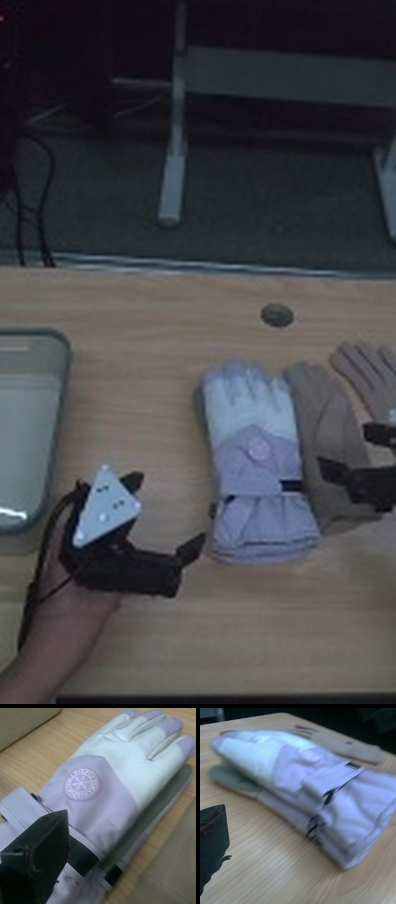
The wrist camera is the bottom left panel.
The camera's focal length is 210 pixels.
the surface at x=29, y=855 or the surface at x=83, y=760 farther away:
The surface at x=83, y=760.
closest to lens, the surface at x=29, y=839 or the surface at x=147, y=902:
The surface at x=29, y=839.
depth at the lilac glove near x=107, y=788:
17.1 cm.
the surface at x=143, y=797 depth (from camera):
16.5 cm.
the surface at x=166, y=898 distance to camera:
17.4 cm.
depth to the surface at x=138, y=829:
19.7 cm.
